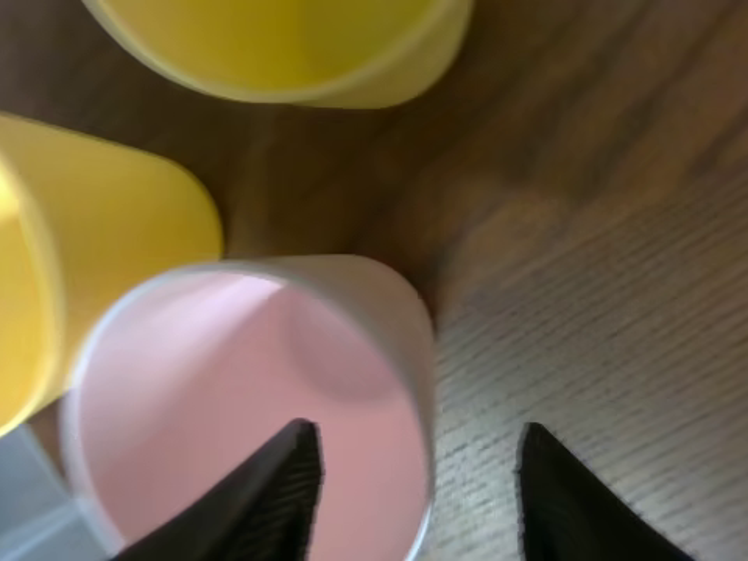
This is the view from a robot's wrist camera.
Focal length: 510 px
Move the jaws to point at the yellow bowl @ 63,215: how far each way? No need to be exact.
70 millimeters to the left and 41 millimeters up, roughly.
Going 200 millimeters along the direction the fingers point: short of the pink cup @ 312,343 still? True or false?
false
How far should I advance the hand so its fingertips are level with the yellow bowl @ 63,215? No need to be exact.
Close to 25 millimeters.
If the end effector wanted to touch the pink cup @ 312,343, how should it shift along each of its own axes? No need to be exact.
The hand-frame displacement from the fingertips to the pink cup @ 312,343 is 35 millimeters to the left, 21 millimeters down and 76 millimeters forward.
